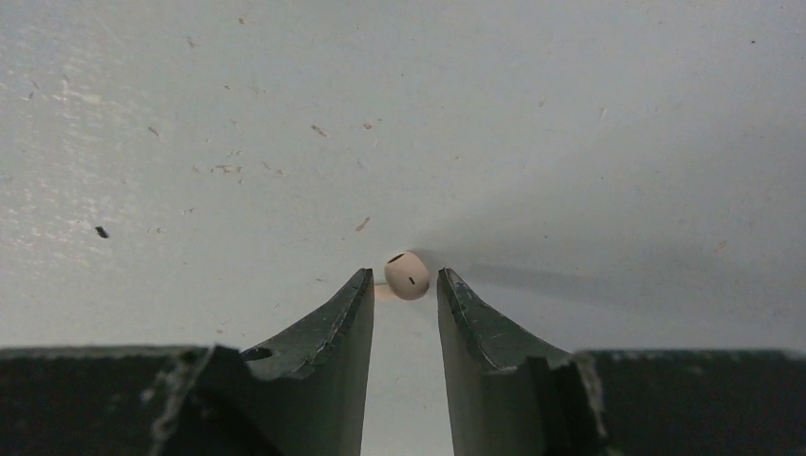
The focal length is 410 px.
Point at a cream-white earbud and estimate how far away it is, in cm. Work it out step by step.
Position in the image: (407, 274)
Edges: (384, 268), (428, 288)
Apparent size = √((428 − 384)² + (288 − 268)²) = 48 px
Real size ≈ 1.9 cm
Depth = focal length × real size ÷ apparent size = 410 × 1.9 ÷ 48 = 16.2 cm
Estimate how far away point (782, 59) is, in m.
0.121
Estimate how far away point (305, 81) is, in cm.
13.8
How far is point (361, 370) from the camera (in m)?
0.104
